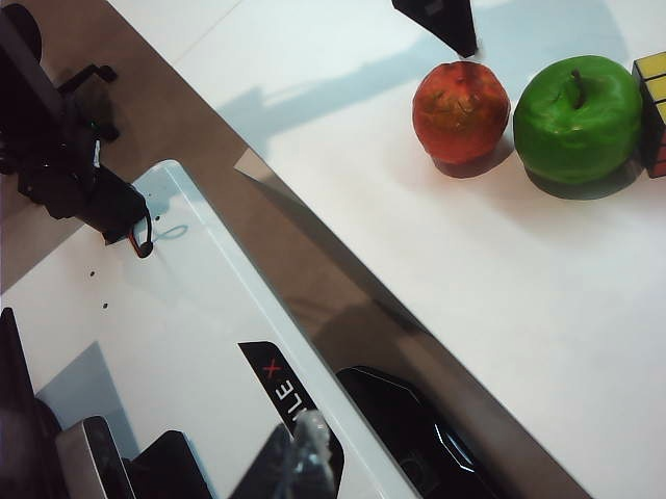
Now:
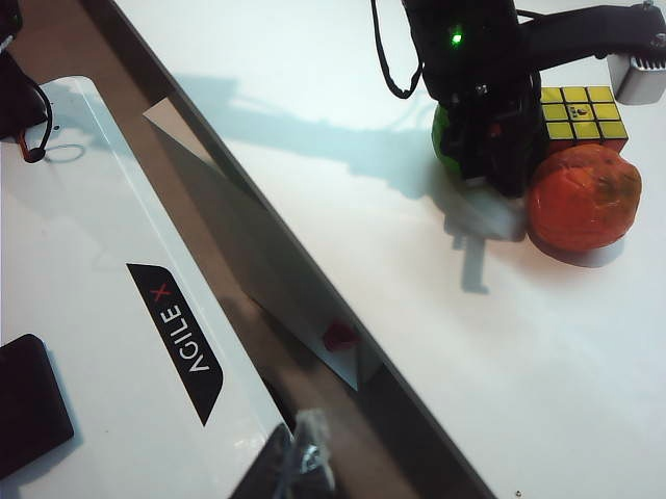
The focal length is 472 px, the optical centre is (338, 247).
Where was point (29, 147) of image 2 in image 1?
[139, 242]
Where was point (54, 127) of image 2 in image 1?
[155, 218]
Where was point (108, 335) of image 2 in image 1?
[235, 418]
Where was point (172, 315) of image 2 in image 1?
[286, 391]
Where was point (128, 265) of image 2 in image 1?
[239, 345]
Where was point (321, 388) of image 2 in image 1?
[464, 381]
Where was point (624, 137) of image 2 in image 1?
out of view
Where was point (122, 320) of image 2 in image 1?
[244, 401]
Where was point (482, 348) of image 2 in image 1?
[622, 394]
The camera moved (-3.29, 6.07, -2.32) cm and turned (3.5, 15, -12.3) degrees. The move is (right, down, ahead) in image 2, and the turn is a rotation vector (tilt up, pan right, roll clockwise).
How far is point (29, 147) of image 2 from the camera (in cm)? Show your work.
Same point in image 1: (139, 242)
Lens distortion: small
Corrected for the turn = (139, 242) rotated by (-3.5, -15, 12.3) degrees = (-24, 208)
Parallax in y = 208 - 147 = 61 px
Pixels from centre = 208 - 247 = -39 px
Depth = (focal length * move down - pixels from centre * move ahead) / parallax = (472 * 6.07 - (-39) * (-2.32)) / 61 = (2865.04 - 90.48) / 61 = 2774.56 / 61 = 45.5 cm
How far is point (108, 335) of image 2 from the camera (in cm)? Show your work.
Same point in image 1: (235, 418)
Lens distortion: small
Corrected for the turn = (235, 418) rotated by (-3.5, -15, 12.3) degrees = (46, 429)
Parallax in y = 429 - 335 = 94 px
Pixels from centre = 429 - 247 = 182 px
Depth = (focal length * move down - pixels from centre * move ahead) / parallax = (472 * 6.07 - 182 * (-2.32)) / 94 = (2865.04 - (-422.24)) / 94 = 3287.28 / 94 = 35.0 cm
